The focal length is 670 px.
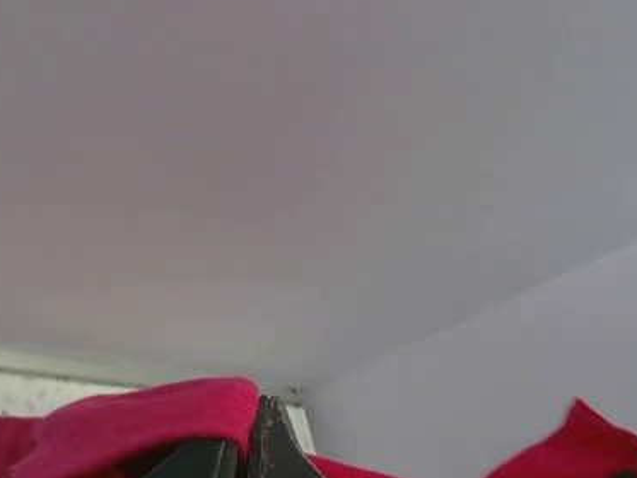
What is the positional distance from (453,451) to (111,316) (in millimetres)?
572

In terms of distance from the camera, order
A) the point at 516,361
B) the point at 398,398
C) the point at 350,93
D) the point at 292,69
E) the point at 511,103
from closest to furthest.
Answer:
the point at 292,69, the point at 350,93, the point at 511,103, the point at 516,361, the point at 398,398

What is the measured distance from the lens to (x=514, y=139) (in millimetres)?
623

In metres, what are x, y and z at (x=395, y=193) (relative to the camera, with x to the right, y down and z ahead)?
(0.073, -0.043, 0.652)

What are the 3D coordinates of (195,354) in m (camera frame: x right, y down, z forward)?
(-0.162, 0.152, 0.863)

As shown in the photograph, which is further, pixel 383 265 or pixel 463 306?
pixel 463 306

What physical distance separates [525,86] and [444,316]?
0.517 m

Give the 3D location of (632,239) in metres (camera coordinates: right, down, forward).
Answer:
(0.433, 0.003, 0.938)

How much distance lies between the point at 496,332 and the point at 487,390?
89 mm

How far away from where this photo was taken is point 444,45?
1.584 feet

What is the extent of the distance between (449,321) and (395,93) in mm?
591

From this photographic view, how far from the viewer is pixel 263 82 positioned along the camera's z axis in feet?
1.523

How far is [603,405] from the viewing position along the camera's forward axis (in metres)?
0.910

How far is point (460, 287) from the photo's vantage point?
92.0 centimetres

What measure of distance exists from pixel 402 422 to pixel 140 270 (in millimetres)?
581

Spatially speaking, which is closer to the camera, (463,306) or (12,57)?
(12,57)

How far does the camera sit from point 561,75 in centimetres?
55.5

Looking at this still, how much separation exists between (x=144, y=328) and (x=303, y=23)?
44.6cm

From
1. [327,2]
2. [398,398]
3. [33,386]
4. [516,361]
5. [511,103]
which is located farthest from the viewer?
[398,398]

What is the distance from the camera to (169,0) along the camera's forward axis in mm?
384

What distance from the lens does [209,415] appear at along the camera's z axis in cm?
11.9

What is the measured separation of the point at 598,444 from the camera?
474 mm

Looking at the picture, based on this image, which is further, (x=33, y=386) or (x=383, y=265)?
(x=383, y=265)
